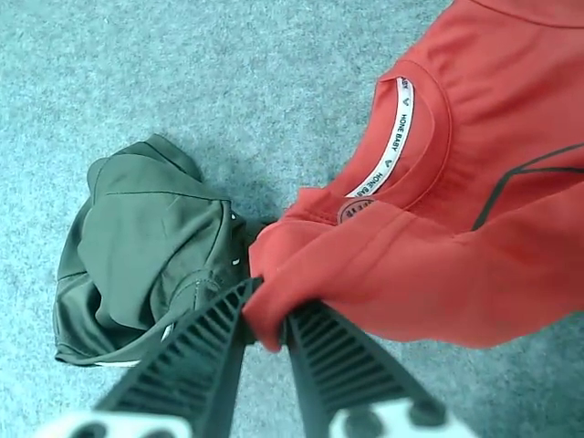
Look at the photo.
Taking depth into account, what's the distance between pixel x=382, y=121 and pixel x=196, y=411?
215 millimetres
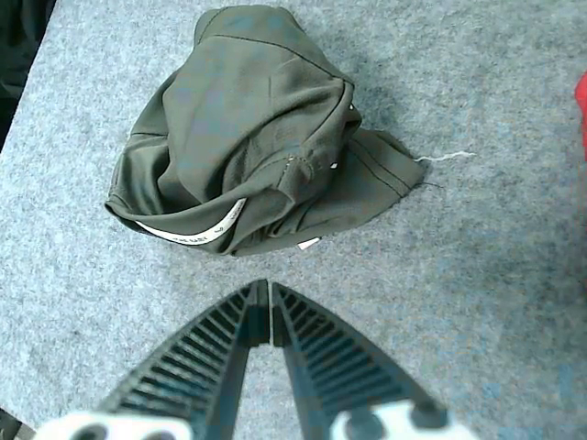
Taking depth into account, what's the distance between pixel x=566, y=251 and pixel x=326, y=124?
133 millimetres
